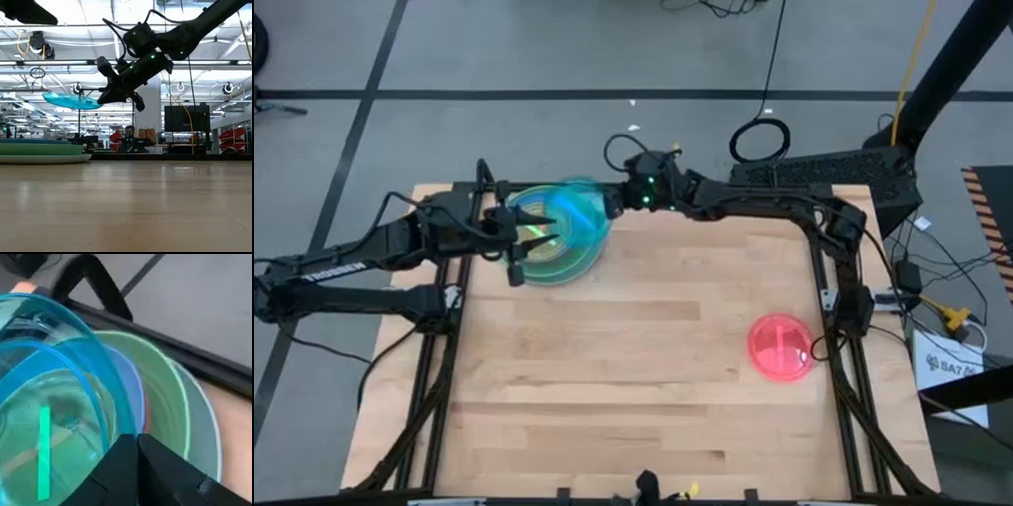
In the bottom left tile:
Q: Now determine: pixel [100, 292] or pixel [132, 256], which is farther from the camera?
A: Pixel [132, 256].
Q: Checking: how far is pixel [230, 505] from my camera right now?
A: 2.5 inches.
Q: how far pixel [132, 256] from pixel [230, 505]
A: 82.4 inches.
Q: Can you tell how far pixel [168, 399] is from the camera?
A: 10.3 inches.
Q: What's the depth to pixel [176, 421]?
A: 9.8 inches.
